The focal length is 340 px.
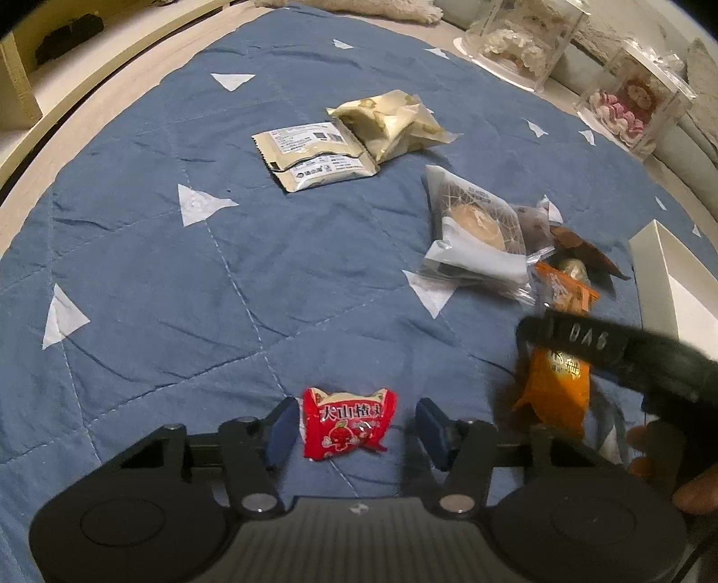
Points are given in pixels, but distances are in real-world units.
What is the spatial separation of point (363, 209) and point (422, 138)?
0.09 meters

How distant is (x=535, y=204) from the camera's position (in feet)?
0.90

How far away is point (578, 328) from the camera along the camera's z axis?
0.459ft

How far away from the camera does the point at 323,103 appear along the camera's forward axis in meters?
0.24

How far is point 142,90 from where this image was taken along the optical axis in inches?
8.16

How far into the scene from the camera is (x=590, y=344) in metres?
0.13

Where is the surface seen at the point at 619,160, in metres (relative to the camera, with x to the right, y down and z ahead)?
(0.416, -0.267, 0.361)

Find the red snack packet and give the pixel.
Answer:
(347, 424)

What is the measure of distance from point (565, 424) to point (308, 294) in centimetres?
17.8

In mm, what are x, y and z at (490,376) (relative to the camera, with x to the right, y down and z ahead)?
(83, 31, 198)

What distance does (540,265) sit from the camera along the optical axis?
0.24 m

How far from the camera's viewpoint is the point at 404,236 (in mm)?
216

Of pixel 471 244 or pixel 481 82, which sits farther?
pixel 481 82

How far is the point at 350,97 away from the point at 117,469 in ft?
1.04

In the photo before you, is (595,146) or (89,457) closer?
(89,457)

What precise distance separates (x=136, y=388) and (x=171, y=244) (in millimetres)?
83

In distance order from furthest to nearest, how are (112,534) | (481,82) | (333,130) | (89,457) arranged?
(481,82), (333,130), (89,457), (112,534)

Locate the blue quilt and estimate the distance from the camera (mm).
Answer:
[179,268], 163 mm

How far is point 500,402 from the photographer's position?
0.634 ft
